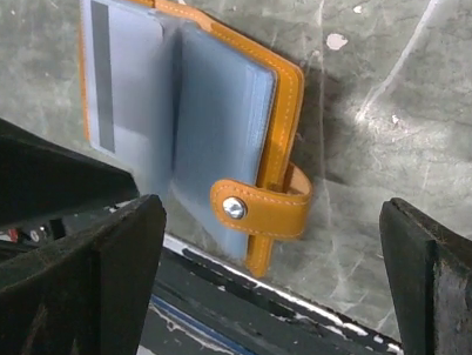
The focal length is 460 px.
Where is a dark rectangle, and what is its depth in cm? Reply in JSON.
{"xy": [99, 12], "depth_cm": 23.3}
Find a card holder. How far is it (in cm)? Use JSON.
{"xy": [190, 104], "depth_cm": 21.7}
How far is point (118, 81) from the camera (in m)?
0.24
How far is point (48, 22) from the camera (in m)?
0.28
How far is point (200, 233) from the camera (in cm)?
27.2
